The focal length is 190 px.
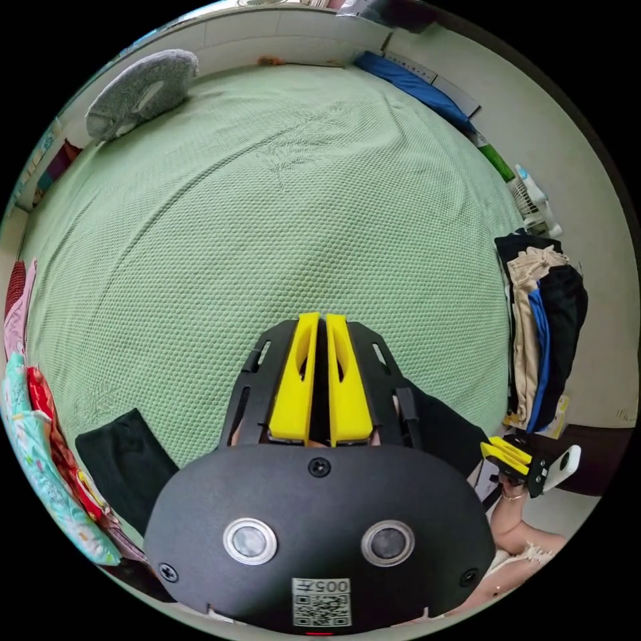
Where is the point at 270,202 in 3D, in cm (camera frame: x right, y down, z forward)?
(-8.3, -18.7, 24.5)

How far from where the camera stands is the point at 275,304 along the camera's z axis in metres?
0.23

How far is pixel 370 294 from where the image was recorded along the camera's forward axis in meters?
0.26

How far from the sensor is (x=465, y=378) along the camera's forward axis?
0.946 feet

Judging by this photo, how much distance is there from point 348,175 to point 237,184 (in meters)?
0.19

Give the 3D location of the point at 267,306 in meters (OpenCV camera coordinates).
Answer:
(-0.073, -0.024, 0.231)

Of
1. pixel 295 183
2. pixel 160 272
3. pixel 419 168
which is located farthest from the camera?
pixel 419 168

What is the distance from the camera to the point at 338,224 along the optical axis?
0.26 metres

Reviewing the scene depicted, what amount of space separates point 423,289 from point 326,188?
23.0 cm

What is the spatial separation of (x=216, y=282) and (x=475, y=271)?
469 mm

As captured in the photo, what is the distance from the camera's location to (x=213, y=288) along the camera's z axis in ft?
0.72

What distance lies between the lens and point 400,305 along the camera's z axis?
0.27 meters

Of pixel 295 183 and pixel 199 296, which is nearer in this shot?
pixel 199 296

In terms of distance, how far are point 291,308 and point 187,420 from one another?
0.22 m

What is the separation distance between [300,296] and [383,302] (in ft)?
0.39

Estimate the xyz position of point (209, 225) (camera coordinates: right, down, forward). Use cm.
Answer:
(-17.1, -14.8, 22.4)

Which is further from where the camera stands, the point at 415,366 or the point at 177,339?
the point at 415,366

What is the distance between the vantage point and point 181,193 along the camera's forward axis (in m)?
0.22

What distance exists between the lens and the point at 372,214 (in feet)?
0.90

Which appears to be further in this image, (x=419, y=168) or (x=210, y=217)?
(x=419, y=168)

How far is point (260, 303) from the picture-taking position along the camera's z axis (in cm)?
23.0

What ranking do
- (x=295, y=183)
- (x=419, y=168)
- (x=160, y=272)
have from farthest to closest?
(x=419, y=168)
(x=295, y=183)
(x=160, y=272)

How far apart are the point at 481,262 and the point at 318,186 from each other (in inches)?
14.78
